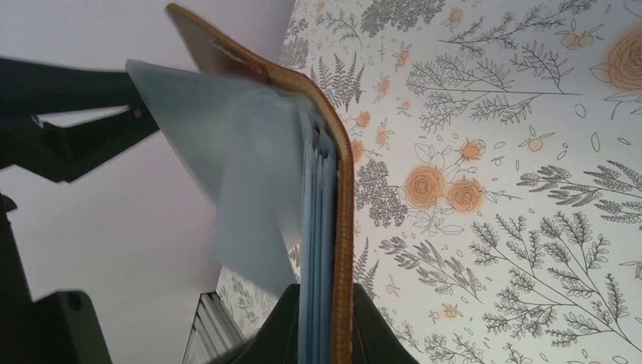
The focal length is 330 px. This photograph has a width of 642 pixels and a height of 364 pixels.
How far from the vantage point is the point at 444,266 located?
0.280 m

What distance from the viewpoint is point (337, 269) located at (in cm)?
7.2

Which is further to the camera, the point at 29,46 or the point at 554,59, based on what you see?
the point at 29,46

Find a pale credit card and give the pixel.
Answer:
[242,189]

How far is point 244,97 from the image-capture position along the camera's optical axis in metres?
0.102

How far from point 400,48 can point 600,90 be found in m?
0.190

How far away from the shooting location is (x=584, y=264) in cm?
20.8

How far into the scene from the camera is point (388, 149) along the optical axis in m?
0.346

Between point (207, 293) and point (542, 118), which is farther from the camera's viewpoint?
point (207, 293)

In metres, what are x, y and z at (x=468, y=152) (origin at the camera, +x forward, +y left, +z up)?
(0.278, -0.125, 0.027)

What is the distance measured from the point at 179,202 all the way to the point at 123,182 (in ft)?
0.309

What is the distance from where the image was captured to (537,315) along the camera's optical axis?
0.732ft

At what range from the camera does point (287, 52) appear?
1.761 feet

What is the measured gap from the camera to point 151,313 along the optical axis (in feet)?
1.986

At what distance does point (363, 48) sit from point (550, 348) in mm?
346

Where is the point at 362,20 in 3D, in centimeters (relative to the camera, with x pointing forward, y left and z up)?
(40.6, -5.0, 20.7)

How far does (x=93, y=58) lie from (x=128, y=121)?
0.418 meters

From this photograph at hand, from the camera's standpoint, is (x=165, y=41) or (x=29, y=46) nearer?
(x=29, y=46)
